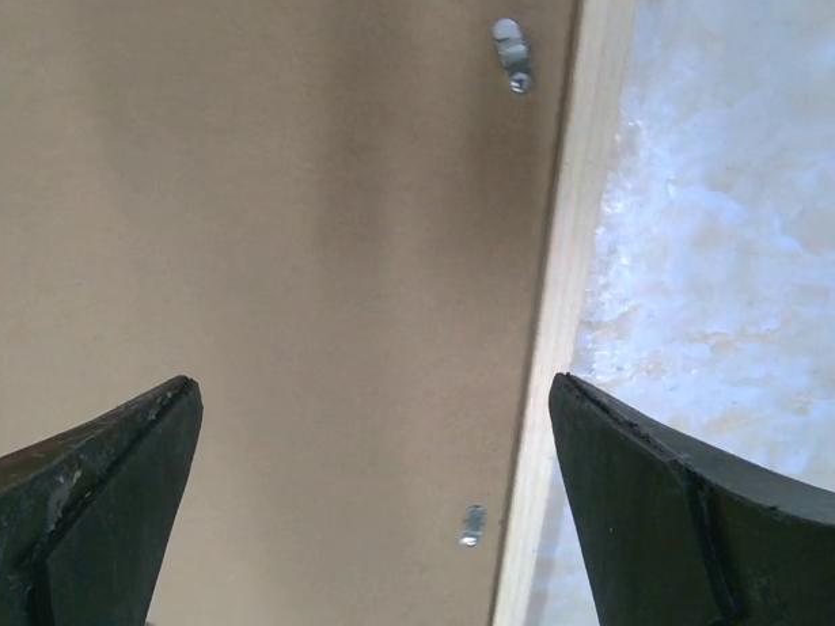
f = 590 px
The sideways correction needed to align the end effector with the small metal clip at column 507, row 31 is 4 cm right.
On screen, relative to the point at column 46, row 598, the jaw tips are higher.
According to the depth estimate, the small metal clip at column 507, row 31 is 19 cm from the camera.
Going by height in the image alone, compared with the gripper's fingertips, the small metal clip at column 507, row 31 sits higher.
